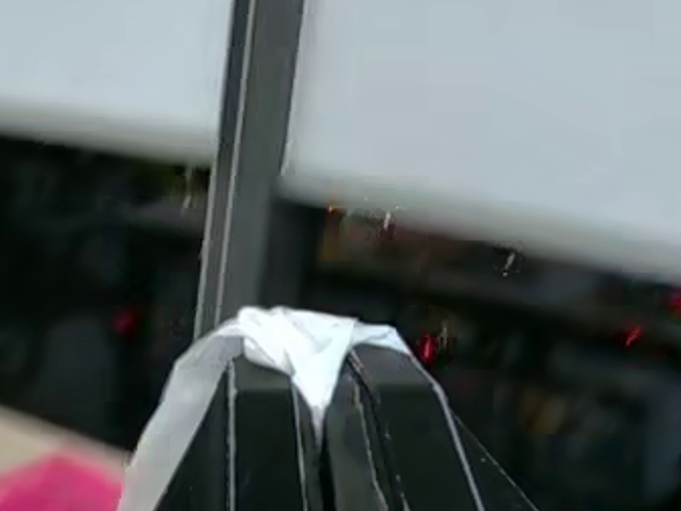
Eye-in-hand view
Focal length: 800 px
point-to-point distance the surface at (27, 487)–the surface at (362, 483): 49.5 cm
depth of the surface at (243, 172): 68.3 cm
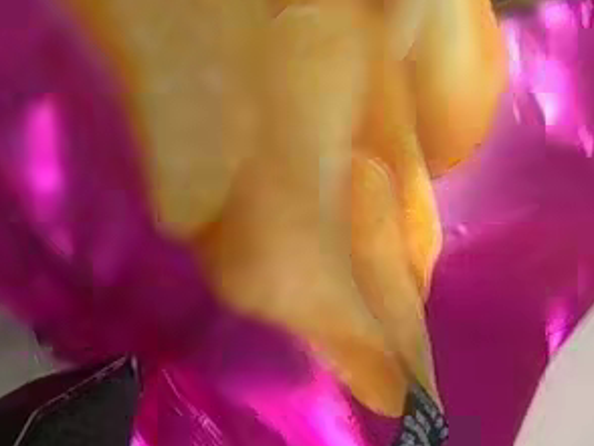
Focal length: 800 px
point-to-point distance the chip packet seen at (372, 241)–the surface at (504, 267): 4.0 cm
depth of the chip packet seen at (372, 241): 10.3 cm
